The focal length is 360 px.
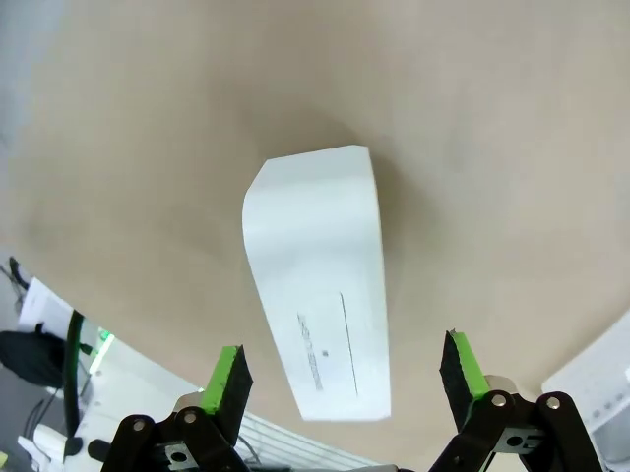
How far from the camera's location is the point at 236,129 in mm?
175

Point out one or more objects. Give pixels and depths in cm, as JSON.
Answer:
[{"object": "box", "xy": [321, 286], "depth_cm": 13.0}]

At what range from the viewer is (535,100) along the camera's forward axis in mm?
159

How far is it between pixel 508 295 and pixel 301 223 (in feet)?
0.581

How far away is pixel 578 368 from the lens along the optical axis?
0.244 metres

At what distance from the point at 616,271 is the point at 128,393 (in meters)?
0.497

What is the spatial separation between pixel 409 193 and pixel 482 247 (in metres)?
0.062

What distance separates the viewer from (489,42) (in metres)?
0.146

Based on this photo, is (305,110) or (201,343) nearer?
(305,110)

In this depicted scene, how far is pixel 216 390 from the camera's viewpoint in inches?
4.12

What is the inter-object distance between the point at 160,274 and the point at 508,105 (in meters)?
0.234

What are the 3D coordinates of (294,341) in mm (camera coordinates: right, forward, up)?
(-9, 145, -42)

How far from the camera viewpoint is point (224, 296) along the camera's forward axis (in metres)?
0.228

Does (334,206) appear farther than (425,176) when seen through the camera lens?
No

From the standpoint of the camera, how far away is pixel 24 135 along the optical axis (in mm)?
172

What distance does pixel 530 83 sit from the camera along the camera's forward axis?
0.154 m

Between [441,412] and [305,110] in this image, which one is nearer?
[305,110]

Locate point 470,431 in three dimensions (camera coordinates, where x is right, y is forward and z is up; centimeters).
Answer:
(3.9, 7.6, -4.8)
